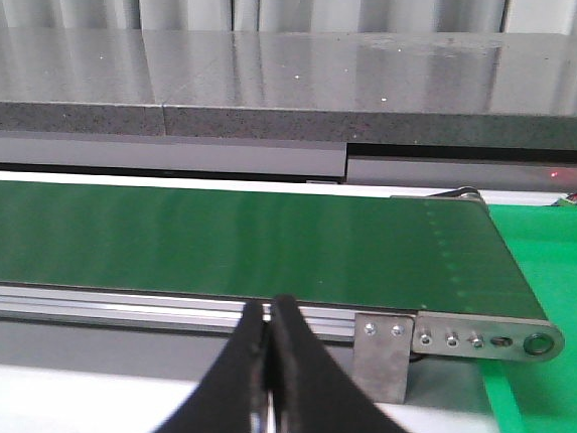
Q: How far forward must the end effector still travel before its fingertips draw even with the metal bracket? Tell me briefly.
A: Roughly 15.4 centimetres ahead of the tips.
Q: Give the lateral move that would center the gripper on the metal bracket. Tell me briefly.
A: About 6.7 centimetres right, I think.
